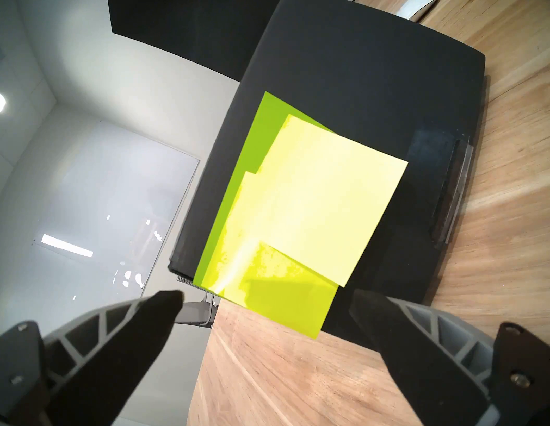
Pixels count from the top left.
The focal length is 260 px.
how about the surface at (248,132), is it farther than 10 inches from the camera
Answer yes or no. No.
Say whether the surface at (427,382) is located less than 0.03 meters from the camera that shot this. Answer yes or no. No.
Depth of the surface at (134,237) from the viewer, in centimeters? 244
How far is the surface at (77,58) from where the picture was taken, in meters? 1.81
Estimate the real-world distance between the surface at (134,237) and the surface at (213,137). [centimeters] 128
